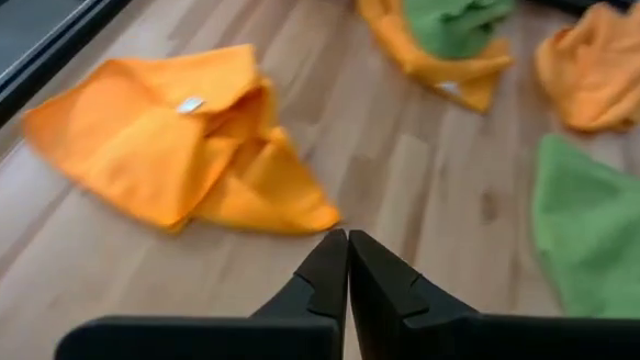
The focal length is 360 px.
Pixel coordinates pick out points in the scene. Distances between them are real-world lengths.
(1) How far does point (401, 213) sit from point (102, 60)?
Solution: 14.2 inches
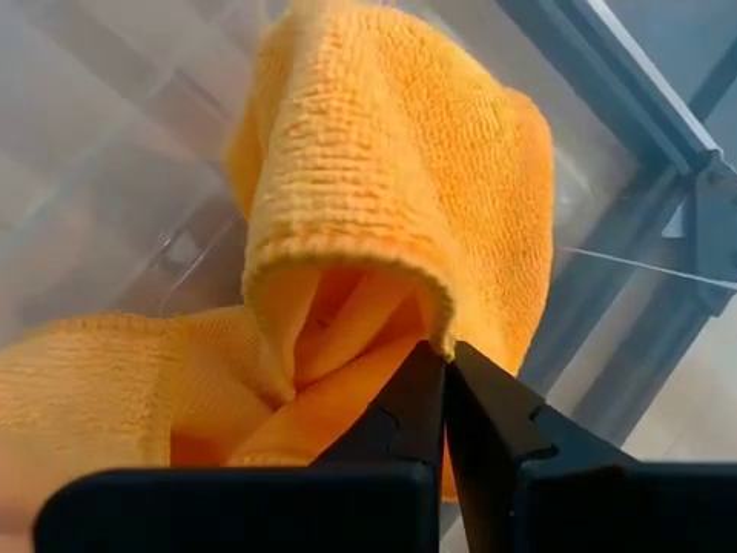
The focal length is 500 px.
(2) How far does point (260, 33) sit from point (152, 149)?
Solution: 2.5 inches
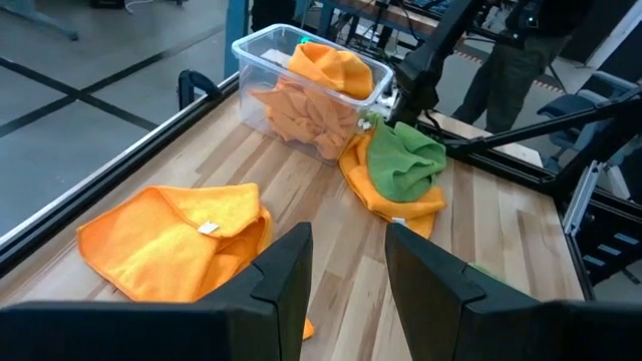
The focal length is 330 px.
(3) How far does point (382, 100) sit from point (84, 163)?
Solution: 59.3 inches
